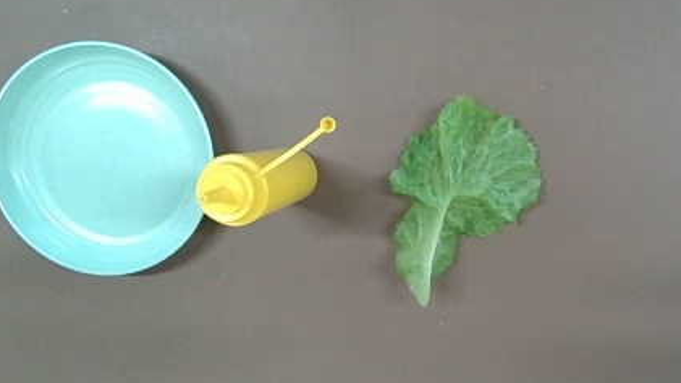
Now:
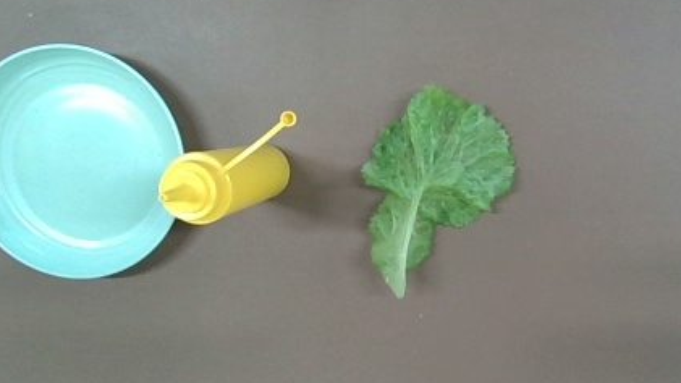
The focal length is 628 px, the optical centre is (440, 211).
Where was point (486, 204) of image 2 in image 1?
[511, 215]
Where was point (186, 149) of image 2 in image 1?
[217, 150]
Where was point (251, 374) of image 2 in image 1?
[269, 376]
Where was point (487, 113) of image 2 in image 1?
[516, 126]
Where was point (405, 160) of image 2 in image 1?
[433, 169]
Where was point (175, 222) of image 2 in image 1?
[203, 222]
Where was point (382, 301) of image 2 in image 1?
[404, 308]
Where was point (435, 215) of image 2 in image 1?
[461, 225]
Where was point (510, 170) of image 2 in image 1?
[536, 183]
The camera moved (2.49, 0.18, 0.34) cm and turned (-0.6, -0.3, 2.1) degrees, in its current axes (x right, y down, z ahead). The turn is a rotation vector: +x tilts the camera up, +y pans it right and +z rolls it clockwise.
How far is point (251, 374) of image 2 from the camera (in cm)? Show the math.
In image 1: (269, 376)
Lens distortion: small
With the camera's turn undone = (269, 376) rotated by (0.6, 0.3, -2.1) degrees = (279, 375)
Parallax in x = 279 - 251 = 28 px
Pixels from centre = 279 - 440 = -161 px
Depth = (focal length · move right - pixels from centre · move ahead) / parallax = (628 · 2.49 - (-161) · 0.34) / 28 = (1563.72 - (-54.74)) / 28 = 1618.46 / 28 = 57.8 cm
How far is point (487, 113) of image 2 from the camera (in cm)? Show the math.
In image 1: (516, 126)
Lens distortion: small
With the camera's turn undone = (516, 126) rotated by (0.6, 0.3, -2.1) degrees = (516, 116)
Parallax in x = 516 - 487 = 29 px
Pixels from centre = 516 - 440 = 76 px
Depth = (focal length · move right - pixels from centre · move ahead) / parallax = (628 · 2.49 - 76 · 0.34) / 29 = (1563.72 - 25.84) / 29 = 1537.88 / 29 = 53.0 cm
